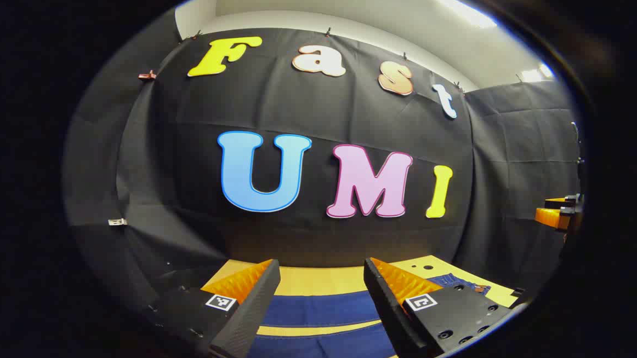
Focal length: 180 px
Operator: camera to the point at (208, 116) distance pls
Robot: about 19.4 in
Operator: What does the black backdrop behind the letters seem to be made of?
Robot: Fabric
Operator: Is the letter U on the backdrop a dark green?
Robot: No, the letter U is light blue, not dark green.
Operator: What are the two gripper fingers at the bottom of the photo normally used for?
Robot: They are used to grasp and hold objects.
